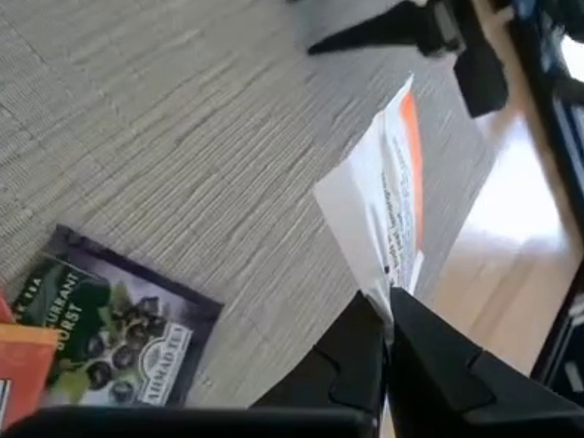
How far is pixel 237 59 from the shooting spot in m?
0.26

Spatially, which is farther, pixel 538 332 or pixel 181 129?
pixel 538 332

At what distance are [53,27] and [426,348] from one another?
0.642ft

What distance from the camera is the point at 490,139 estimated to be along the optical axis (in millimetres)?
434

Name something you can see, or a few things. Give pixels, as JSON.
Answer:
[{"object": "white-orange tea sachet", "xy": [383, 197]}]

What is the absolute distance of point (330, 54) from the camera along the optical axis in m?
0.30

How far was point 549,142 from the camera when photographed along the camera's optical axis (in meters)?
0.53

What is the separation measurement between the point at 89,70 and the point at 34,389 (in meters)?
0.13

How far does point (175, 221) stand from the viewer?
0.713ft

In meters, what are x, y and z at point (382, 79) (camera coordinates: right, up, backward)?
(0.064, 0.099, -0.337)

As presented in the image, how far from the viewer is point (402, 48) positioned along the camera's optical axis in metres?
0.36

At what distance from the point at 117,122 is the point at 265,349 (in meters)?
0.13

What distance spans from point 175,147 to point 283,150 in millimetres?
65

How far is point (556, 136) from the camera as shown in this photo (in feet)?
1.72

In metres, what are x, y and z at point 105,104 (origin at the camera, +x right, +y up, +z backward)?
(-0.078, 0.048, -0.206)

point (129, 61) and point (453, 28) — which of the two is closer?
point (129, 61)

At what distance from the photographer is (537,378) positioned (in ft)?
1.39

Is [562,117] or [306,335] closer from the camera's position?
[306,335]
